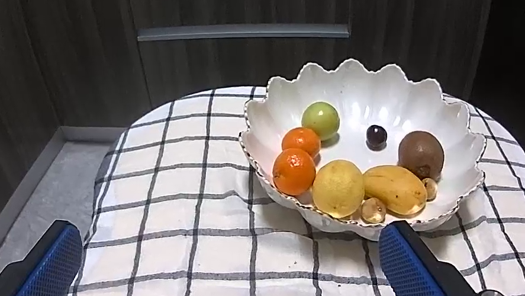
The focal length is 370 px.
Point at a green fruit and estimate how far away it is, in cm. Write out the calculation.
Position in the image: (320, 120)
Endpoints: (306, 107), (337, 133)
Size in pixels = √((337 - 306)² + (133 - 107)²) = 40 px
Physical size ≈ 5.1 cm
Distance from the camera = focal length · physical size / size in pixels = 370 · 5.1 / 40 = 47.2 cm
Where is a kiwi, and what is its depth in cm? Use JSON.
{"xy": [421, 153], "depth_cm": 36.2}
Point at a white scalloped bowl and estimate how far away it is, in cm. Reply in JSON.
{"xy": [441, 107], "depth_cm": 42.4}
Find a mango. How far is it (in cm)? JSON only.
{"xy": [393, 189], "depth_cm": 34.5}
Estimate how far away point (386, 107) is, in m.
0.483
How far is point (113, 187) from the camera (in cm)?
43.5
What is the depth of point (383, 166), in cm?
37.6
